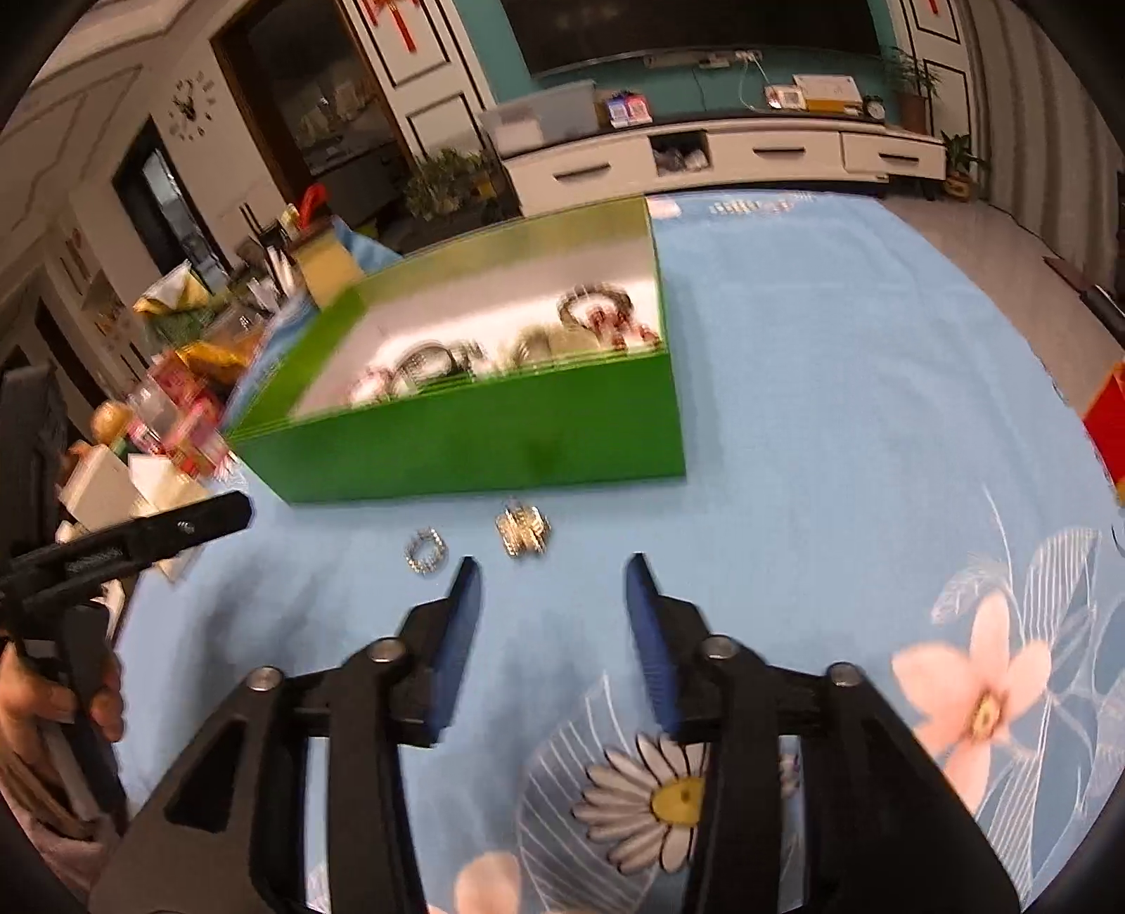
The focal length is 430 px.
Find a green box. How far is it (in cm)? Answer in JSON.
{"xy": [603, 417], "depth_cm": 16.8}
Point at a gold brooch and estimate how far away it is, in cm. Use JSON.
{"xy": [525, 531], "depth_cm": 18.6}
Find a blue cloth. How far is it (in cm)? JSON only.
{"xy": [888, 465], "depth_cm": 15.9}
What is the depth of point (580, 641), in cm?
15.8
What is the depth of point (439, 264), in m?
0.330
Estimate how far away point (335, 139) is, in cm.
280.7
